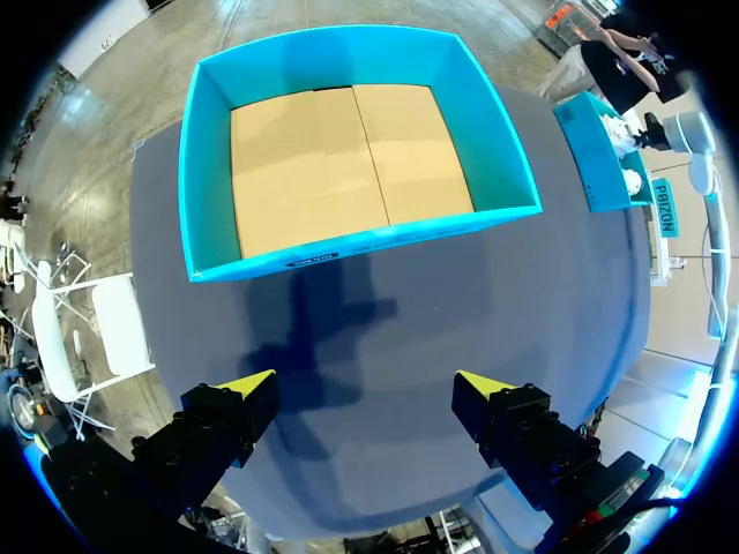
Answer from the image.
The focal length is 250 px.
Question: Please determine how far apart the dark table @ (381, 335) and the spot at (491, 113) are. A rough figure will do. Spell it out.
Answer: Thirty-five centimetres.

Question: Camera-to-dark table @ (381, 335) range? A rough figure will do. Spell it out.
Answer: Thirty-four centimetres.

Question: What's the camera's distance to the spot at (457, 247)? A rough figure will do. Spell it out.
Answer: Thirty-five centimetres.

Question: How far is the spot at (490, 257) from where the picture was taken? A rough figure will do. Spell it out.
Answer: Thirty-six centimetres.

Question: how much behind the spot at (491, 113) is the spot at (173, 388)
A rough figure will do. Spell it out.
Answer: Seven centimetres.

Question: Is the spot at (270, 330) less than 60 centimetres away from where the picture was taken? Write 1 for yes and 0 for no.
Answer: 1

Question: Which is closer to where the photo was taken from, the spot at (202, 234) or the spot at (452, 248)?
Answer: The spot at (202, 234).

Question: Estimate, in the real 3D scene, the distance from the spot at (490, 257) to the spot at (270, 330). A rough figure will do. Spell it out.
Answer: Thirty-six centimetres.

